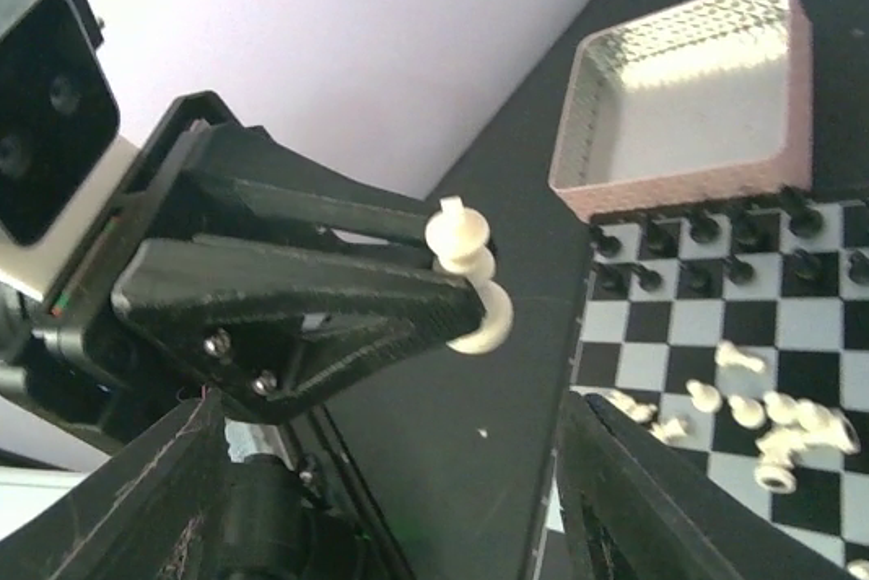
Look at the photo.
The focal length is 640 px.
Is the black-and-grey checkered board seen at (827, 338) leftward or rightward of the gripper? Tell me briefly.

That's right.

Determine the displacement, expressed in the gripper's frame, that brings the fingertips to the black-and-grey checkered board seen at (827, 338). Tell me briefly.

It's 0.248 m right, 0.150 m down and 0.219 m forward.

